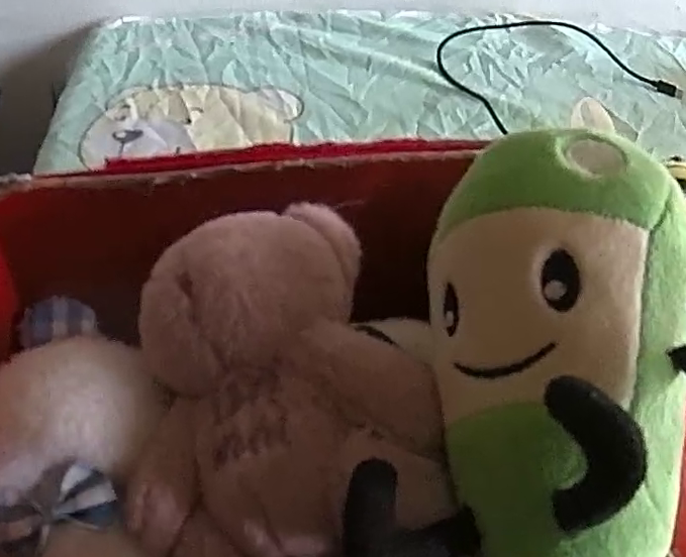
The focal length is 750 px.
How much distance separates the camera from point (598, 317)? 16.6 centimetres
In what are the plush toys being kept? A red-sided open box
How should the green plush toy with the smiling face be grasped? Gently, around its soft body
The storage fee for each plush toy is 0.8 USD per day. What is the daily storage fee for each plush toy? 0.8 USD
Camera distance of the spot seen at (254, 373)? 20.3 centimetres
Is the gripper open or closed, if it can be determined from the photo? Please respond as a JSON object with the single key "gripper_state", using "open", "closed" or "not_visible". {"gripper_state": "not_visible"}
